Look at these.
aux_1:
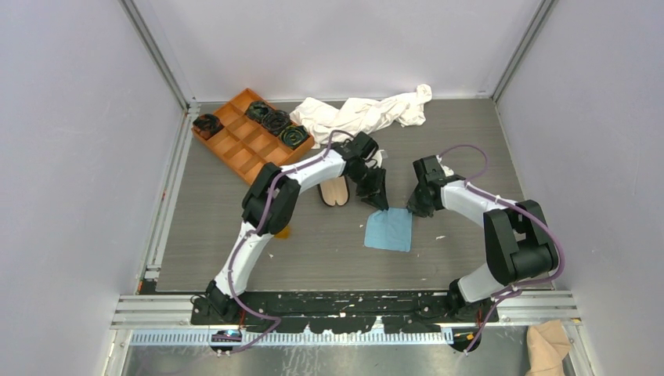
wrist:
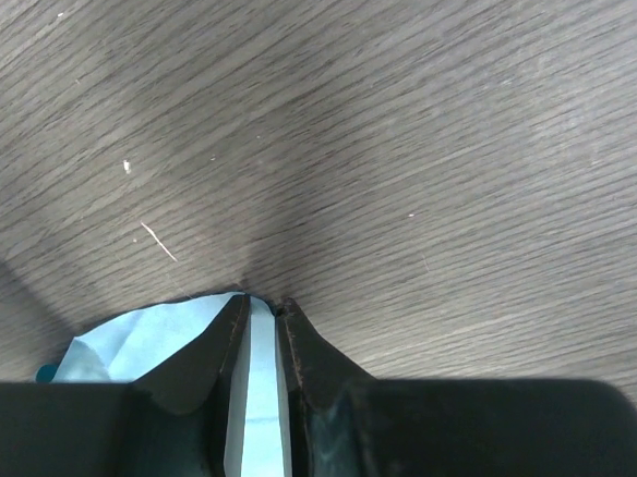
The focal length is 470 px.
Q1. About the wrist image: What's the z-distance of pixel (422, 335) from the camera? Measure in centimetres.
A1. Close to 14.8 centimetres.

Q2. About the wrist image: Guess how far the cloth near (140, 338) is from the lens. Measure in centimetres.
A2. 16.0 centimetres.

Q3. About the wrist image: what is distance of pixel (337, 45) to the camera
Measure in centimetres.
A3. Roughly 11.3 centimetres from the viewpoint.

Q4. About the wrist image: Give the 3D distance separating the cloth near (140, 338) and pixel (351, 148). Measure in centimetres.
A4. Roughly 9.9 centimetres.

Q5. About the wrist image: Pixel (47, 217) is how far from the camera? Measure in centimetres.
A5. Looks like 14.2 centimetres.

